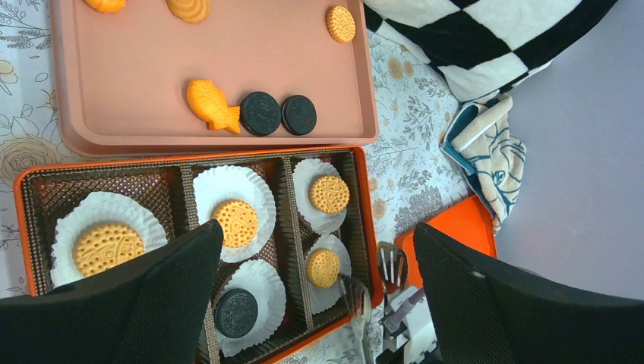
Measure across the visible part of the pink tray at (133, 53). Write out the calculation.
Actual size ≈ 34.6 cm
Edge pixels: (57, 78), (370, 72)
Size in the image = √((370 − 57)² + (78 − 72)²) = 313 px
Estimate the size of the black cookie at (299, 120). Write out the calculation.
Actual size ≈ 4.6 cm
Edge pixels: (299, 95), (299, 135)
Size in the image = 135 − 95 = 40 px
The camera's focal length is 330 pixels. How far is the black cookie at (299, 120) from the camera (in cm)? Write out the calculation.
Depth = focal length × actual size / size in the image = 330 × 4.6 / 40 = 37.9 cm
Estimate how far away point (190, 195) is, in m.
0.277
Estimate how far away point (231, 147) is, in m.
0.320
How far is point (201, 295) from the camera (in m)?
0.121
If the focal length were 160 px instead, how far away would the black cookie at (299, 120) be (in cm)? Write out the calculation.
Depth = focal length × actual size / size in the image = 160 × 4.6 / 40 = 18.4 cm
